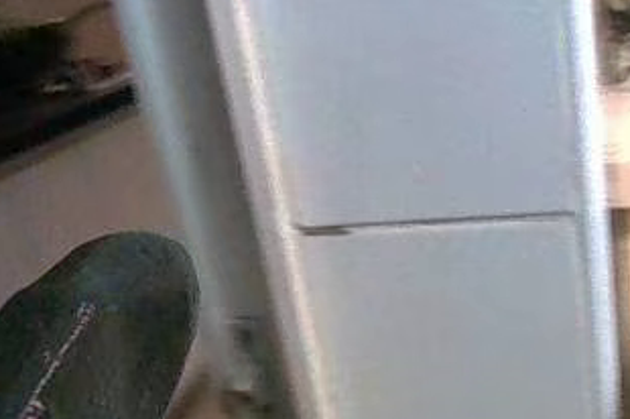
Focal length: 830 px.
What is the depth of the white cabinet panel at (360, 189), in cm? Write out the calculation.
True size ~ 16.9 cm
Edge pixels: (179, 204), (605, 171)
Size in pixels = sqrt((605 - 179)**2 + (204 - 171)**2) = 427 px
Depth = focal length * true size / size in pixels = 830 * 16.9 / 427 = 32.9 cm
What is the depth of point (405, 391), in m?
0.357
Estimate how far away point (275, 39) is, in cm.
31.4
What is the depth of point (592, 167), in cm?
31.7
